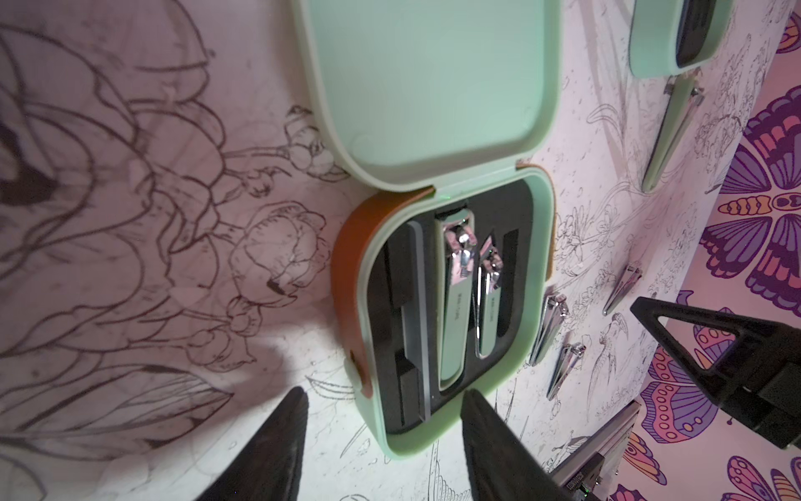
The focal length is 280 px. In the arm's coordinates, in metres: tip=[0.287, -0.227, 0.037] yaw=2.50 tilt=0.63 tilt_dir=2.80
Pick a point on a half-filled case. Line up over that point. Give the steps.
Half-filled case: pixel (407, 447)
Going straight down, the gripper lands at: (379, 396)
Error right in the image ≈ 0.016 m
Error up in the image ≈ -0.038 m
Image right, in the arm's axes = (cos(yaw), sin(yaw)) = (cos(2.50), sin(2.50)) = (-0.801, 0.598)
Image up, in the arm's axes = (-sin(yaw), cos(yaw)) = (-0.598, -0.801)
Move = error right · image right + error up · image up = 0.016 · (-0.801, 0.598) + (-0.038) · (-0.598, -0.801) = (0.010, 0.040) m
Target = tip + move = (0.287, -0.227) + (0.010, 0.040) = (0.297, -0.187) m
Distance to move = √(0.010² + 0.040²) = 0.041 m
Lined up to begin with (within 0.02 m)? 0.041 ≥ 0.02, so no
